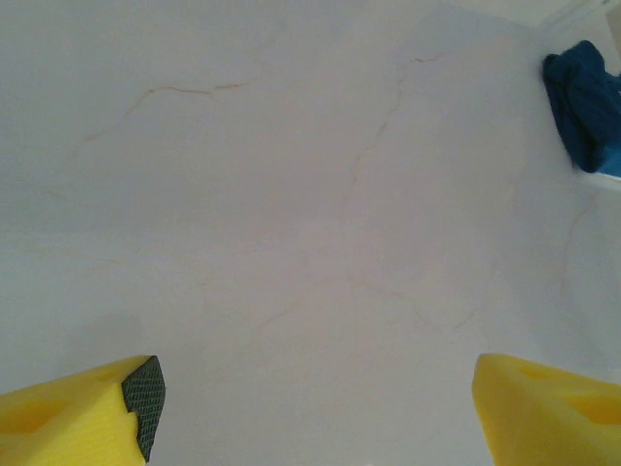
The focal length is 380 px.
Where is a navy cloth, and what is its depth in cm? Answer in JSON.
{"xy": [583, 92], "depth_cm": 43.6}
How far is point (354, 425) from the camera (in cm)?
25.4
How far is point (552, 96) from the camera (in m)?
0.47
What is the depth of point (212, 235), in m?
0.24
